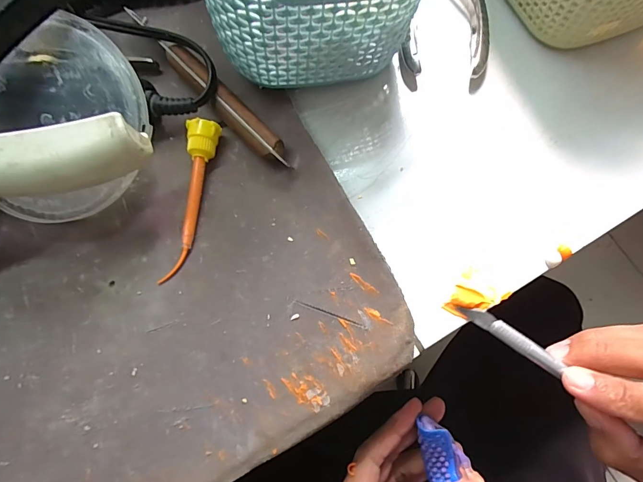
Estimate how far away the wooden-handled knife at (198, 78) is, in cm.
21.5
